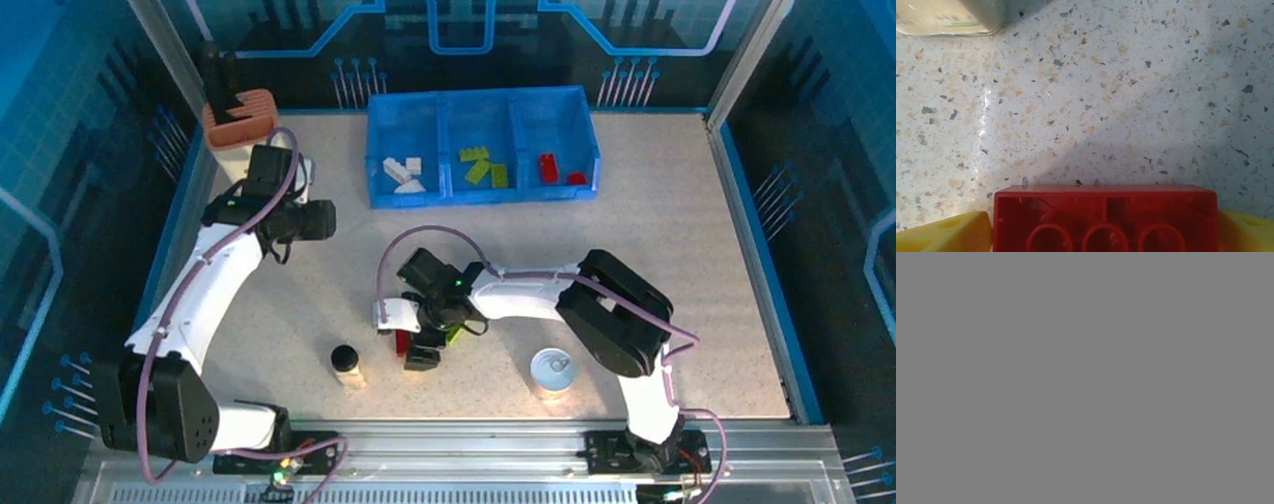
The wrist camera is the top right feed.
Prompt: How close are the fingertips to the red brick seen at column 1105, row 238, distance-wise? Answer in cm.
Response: About 1.4 centimeters.

